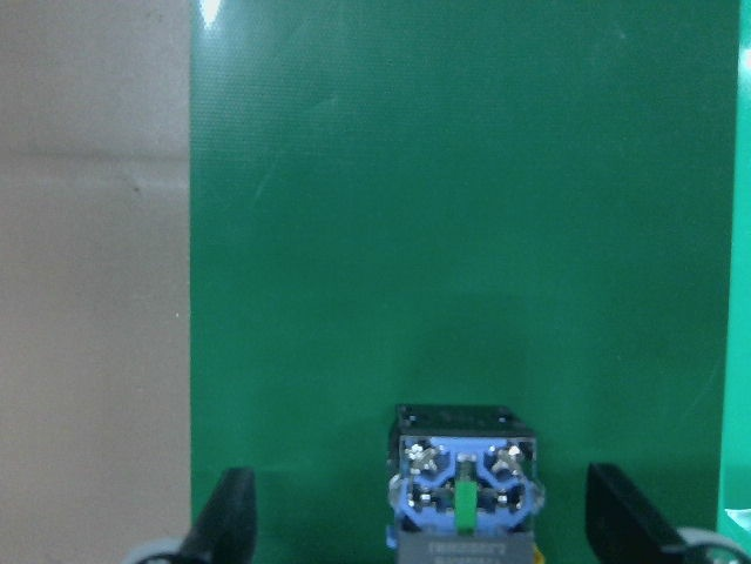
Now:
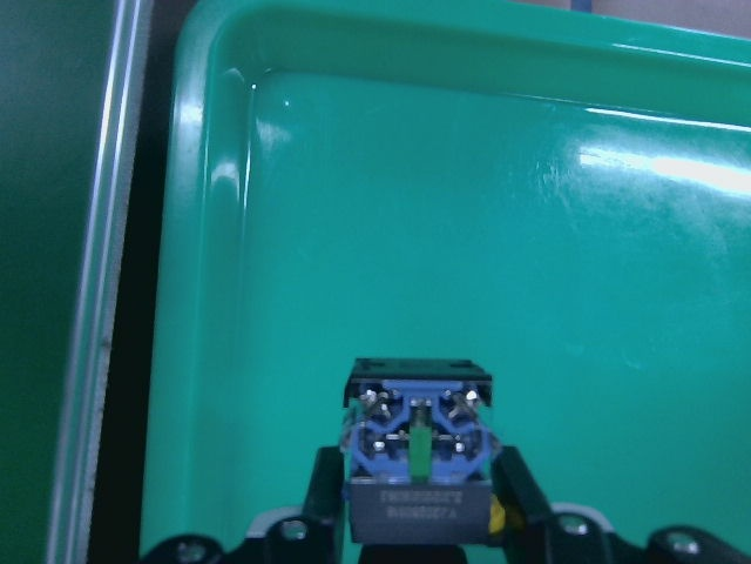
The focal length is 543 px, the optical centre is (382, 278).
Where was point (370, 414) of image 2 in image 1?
moved
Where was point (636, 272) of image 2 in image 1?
out of view
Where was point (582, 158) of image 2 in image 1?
out of view
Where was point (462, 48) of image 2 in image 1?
out of view
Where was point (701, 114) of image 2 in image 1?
out of view
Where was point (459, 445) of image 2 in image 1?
moved
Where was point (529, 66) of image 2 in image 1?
out of view
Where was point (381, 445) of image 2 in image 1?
moved
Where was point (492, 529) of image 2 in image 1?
on the gripper
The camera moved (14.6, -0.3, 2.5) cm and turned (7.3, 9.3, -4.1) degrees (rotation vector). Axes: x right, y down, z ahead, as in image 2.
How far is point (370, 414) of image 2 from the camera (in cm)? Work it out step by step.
Match in image 1: it moved, so can't triangulate
Estimated depth ≈ 13.7 cm
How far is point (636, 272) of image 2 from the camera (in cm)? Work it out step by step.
Match in image 1: out of view, so can't triangulate
Estimated depth ≈ 24.0 cm
